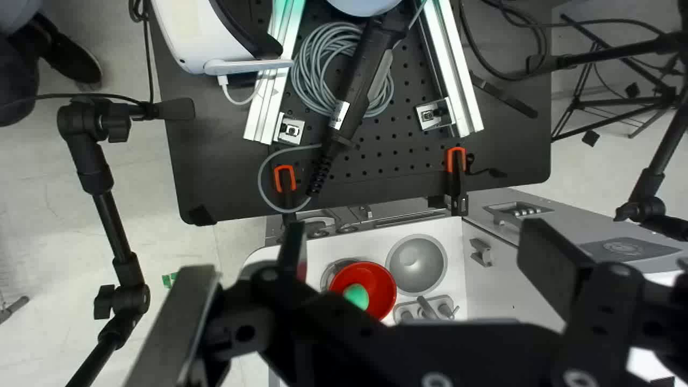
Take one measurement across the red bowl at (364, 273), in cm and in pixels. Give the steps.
Physical size ~ 14.8 cm
Opposite edges: (342, 270), (395, 301)
Apparent size = sqrt((395 - 342)**2 + (301 - 270)**2) = 61 px
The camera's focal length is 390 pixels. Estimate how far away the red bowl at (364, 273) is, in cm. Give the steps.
Depth = focal length * physical size / apparent size = 390 * 14.8 / 61 = 94.6 cm
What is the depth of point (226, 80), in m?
0.540
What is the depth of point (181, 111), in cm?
55.1
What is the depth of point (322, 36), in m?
0.549
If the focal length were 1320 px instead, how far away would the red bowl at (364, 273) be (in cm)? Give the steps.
Depth = focal length * physical size / apparent size = 1320 * 14.8 / 61 = 320.3 cm
